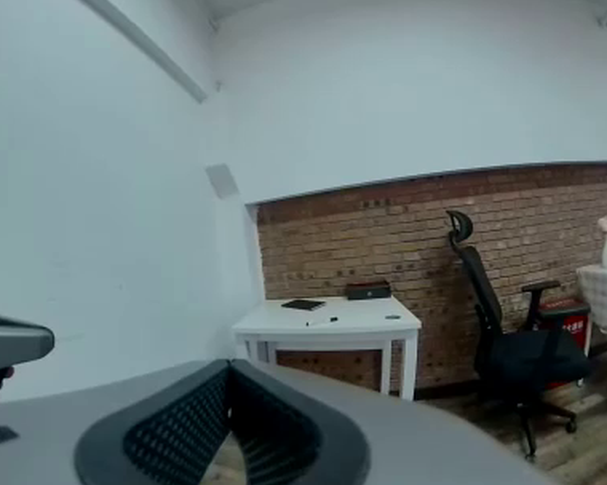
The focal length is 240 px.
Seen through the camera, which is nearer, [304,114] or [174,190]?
[174,190]

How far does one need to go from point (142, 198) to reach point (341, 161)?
110.7 cm

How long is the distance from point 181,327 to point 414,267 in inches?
53.84

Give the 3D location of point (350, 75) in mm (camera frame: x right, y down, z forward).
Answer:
(353, -1065, 1426)

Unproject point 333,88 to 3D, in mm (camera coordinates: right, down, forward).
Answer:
(230, -980, 1440)

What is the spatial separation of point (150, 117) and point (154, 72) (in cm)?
29.2

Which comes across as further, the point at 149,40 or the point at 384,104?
the point at 384,104

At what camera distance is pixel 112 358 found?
0.555 m

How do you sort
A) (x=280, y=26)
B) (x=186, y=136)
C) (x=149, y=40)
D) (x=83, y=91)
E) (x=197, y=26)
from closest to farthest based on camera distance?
(x=83, y=91) < (x=149, y=40) < (x=186, y=136) < (x=197, y=26) < (x=280, y=26)

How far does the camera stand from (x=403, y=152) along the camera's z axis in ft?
4.565

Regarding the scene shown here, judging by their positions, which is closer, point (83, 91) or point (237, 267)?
point (83, 91)

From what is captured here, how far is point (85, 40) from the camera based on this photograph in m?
0.487

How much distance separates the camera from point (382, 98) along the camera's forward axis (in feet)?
4.601

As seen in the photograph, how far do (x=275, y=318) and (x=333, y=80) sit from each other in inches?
58.77

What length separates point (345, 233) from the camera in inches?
62.08

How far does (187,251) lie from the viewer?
1.073 m

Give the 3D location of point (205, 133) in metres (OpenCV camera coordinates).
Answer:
(-0.589, -0.701, 1.352)

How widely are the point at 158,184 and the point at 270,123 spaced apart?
35.19 inches

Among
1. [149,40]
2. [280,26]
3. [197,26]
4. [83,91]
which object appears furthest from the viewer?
[280,26]

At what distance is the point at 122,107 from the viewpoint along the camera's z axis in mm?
699

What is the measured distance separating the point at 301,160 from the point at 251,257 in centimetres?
68.4

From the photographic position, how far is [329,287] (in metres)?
1.577

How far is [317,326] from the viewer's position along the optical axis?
1.011m
